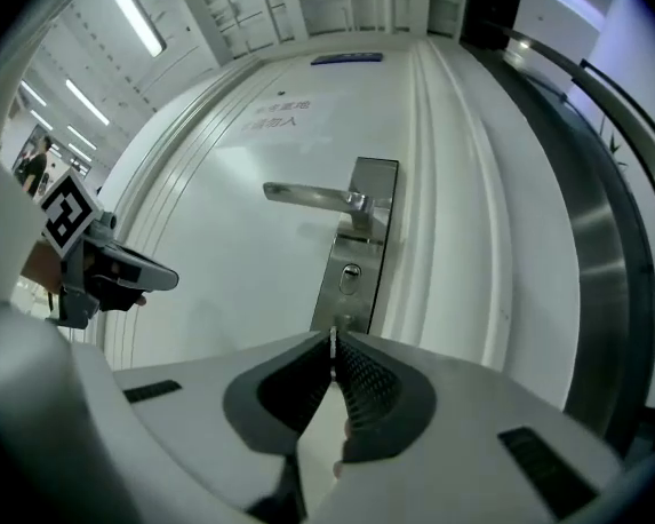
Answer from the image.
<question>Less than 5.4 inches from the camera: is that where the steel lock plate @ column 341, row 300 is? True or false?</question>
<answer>False.</answer>
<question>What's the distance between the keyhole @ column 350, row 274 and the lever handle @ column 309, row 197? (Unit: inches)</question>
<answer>4.1 inches.</answer>
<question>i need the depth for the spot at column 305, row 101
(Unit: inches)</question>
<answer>14.3 inches.</answer>
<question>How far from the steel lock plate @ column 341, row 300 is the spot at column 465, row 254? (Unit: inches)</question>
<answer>6.0 inches.</answer>
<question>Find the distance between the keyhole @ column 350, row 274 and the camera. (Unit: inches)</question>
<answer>8.4 inches.</answer>
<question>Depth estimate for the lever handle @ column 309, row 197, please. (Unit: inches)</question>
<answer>7.3 inches.</answer>
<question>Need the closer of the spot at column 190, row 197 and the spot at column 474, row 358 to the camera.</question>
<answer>The spot at column 474, row 358.</answer>
